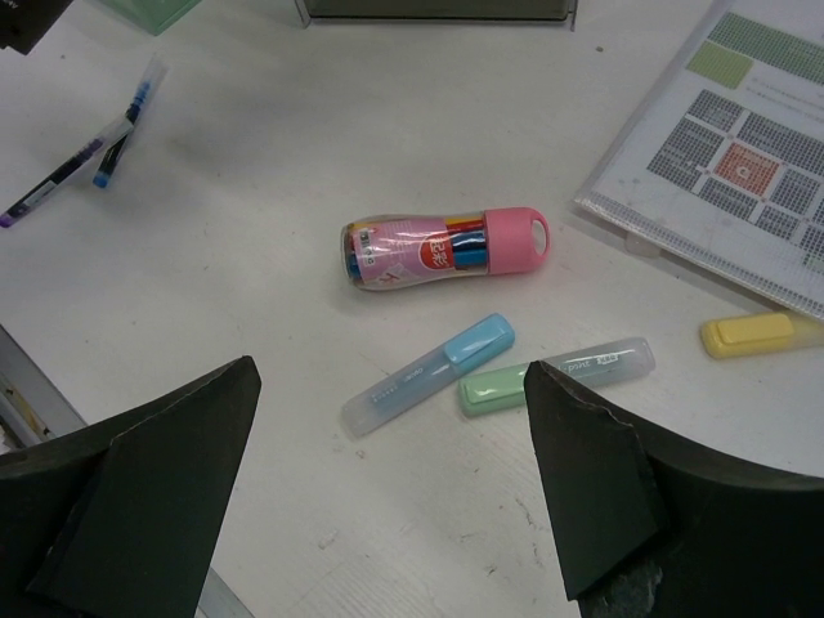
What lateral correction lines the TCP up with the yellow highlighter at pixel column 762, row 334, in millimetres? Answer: Right 210 mm
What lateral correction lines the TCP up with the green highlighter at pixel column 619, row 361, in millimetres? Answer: Right 130 mm
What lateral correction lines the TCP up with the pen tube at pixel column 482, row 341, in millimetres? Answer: Right 49 mm
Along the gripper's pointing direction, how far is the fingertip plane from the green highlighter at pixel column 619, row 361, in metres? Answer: 0.088 m
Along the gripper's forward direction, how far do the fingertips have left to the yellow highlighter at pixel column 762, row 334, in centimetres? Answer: 9.5 cm
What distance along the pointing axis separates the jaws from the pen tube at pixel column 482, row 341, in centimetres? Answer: 10.5 cm
